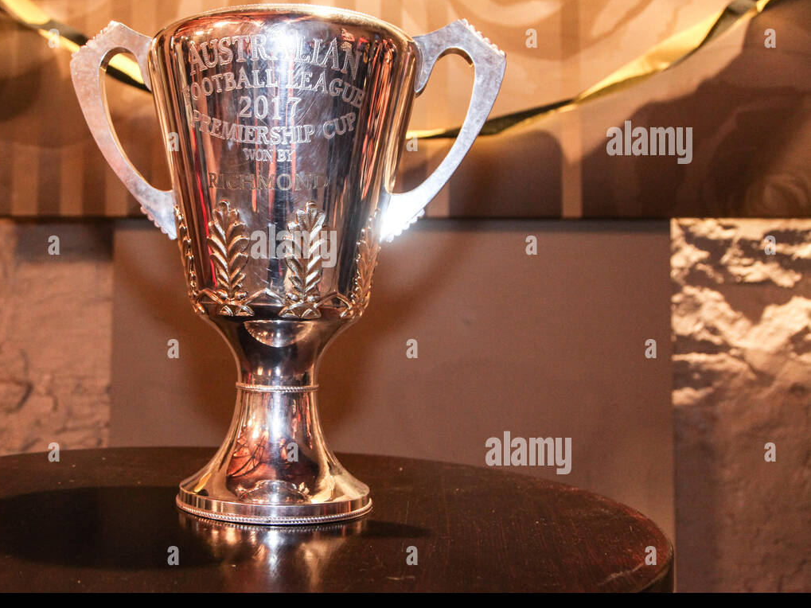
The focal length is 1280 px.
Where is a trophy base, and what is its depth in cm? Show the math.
Location: (275, 466)
Opposite edges: (182, 483), (368, 489)
Size in the image = √((368 - 182)² + (489 - 483)²) = 186 px
Actual size ≈ 16.6 cm
Distance = focal length · actual size / size in the image = 1280 · 16.6 / 186 = 114.2 cm
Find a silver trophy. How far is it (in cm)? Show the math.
Location: (282, 212)
Opposite edges: (270, 522), (290, 5)
Size in the image = √((290 - 270)² + (522 - 5)²) = 517 px
Actual size ≈ 45.6 cm
Distance = focal length · actual size / size in the image = 1280 · 45.6 / 517 = 112.9 cm
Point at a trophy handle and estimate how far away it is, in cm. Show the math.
Location: (473, 118)
Opposite edges: (387, 240), (476, 31)
Size in the image = √((476 - 387)² + (240 - 31)²) = 227 px
Actual size ≈ 20.9 cm
Distance = focal length · actual size / size in the image = 1280 · 20.9 / 227 = 117.9 cm
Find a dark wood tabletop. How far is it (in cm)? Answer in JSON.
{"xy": [145, 535], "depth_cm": 105.9}
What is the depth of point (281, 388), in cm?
115.4
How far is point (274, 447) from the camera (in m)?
1.134
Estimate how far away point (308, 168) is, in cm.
110.1
